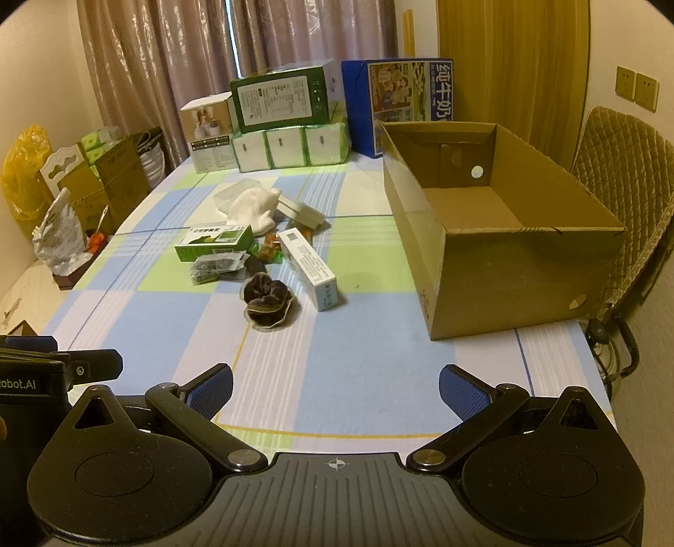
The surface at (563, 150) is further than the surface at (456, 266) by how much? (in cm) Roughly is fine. 52
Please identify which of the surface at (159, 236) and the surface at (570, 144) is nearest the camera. surface at (159, 236)
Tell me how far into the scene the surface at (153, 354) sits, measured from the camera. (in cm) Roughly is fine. 33
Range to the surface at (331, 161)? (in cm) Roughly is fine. 65
